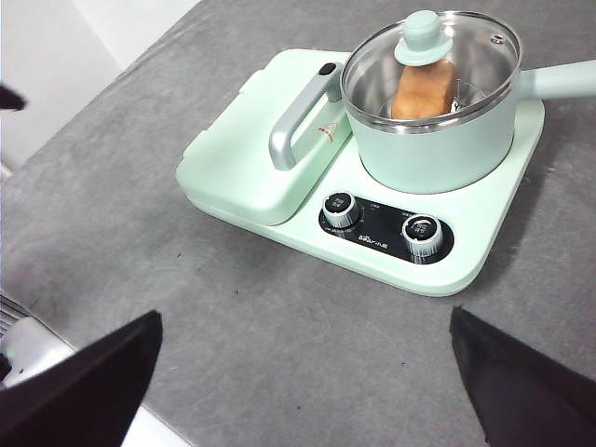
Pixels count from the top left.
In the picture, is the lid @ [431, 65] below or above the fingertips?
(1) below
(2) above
2
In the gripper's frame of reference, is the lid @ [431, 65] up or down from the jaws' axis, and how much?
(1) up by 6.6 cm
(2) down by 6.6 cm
1
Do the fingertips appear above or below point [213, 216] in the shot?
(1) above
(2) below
2
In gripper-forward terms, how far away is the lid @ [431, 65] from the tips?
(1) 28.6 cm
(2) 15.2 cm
1
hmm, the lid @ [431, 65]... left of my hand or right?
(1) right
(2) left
1
